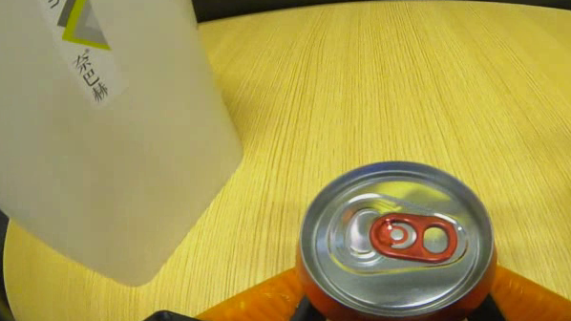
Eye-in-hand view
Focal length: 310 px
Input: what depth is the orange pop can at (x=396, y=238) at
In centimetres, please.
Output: ~8.7 centimetres
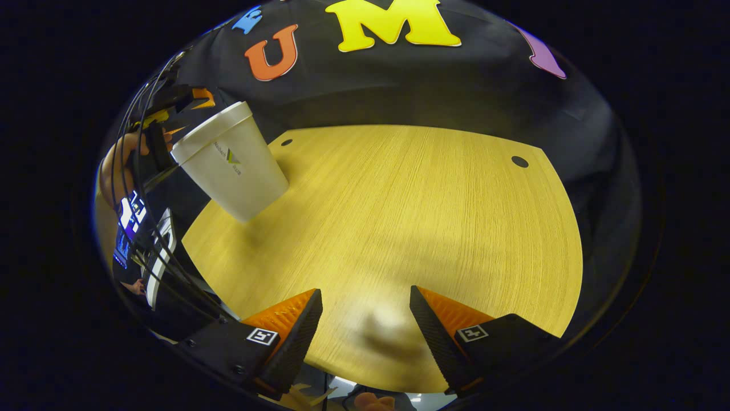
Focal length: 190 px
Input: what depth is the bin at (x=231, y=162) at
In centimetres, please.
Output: ~29.1 centimetres
